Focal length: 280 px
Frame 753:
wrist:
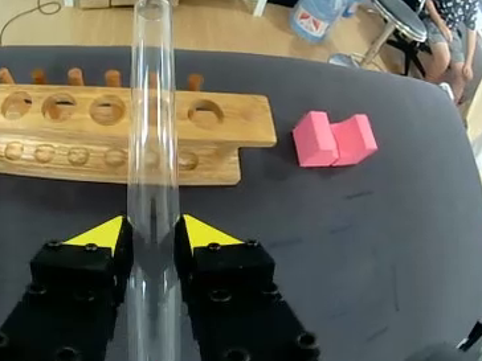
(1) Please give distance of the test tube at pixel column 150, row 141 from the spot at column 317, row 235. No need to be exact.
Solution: 0.21 m
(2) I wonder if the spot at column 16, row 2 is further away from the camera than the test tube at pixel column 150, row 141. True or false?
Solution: true
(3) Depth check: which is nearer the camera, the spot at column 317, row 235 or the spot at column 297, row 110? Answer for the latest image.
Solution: the spot at column 317, row 235
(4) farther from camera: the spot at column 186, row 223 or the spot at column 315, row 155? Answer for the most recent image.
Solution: the spot at column 315, row 155
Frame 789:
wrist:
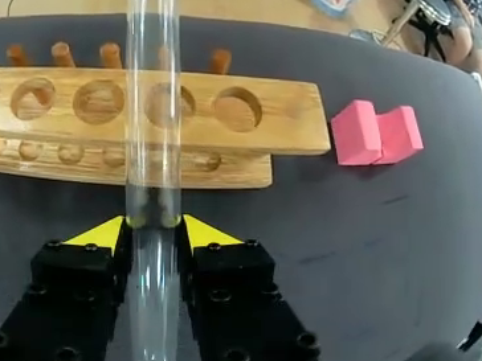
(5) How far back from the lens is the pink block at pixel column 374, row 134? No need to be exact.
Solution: 0.20 m
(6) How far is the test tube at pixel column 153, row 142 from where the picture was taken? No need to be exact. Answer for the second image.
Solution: 0.09 m
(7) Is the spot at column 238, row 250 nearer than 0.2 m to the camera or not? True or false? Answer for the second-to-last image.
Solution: true
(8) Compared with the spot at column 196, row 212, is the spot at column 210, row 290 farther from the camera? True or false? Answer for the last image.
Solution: false
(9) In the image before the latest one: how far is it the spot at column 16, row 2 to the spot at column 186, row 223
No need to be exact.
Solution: 1.87 m
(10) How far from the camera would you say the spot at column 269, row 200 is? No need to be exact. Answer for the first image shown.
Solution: 0.26 m
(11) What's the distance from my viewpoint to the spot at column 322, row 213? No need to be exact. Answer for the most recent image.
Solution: 0.22 m
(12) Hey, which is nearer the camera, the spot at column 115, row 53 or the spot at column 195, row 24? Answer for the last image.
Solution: the spot at column 115, row 53
